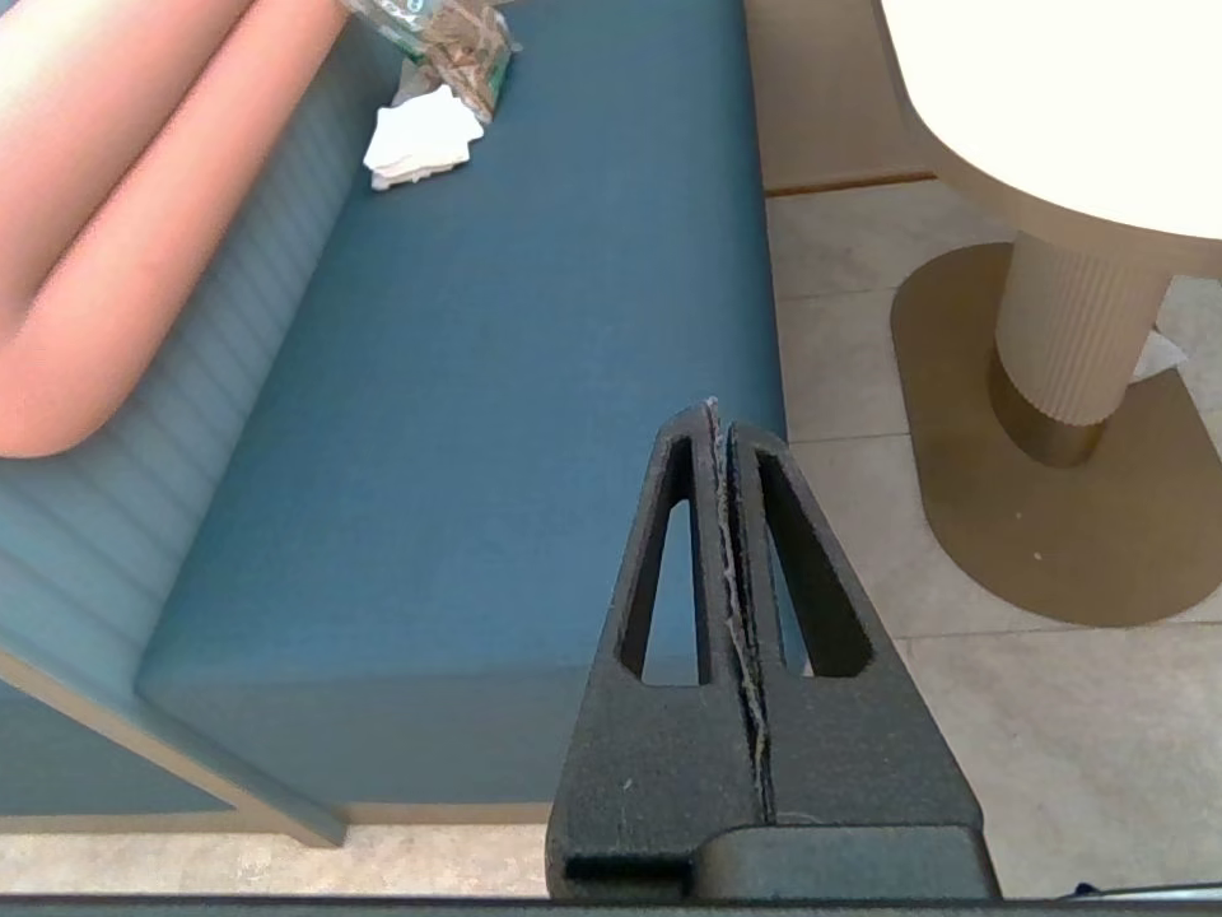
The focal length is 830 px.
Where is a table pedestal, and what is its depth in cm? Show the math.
Pixel: (1074, 485)
Edge pixels: (919, 478), (1188, 394)
Span in the image = √((1188 - 919)² + (478 - 394)²) = 282 px
Actual span ≈ 39.8 cm
Depth = focal length · actual span / span in the image = 830 · 39.8 / 282 = 117.1 cm
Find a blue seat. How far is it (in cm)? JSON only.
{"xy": [537, 303], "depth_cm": 87.3}
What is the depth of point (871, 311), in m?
1.37
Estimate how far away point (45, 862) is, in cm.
102.4
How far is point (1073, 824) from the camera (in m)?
0.85
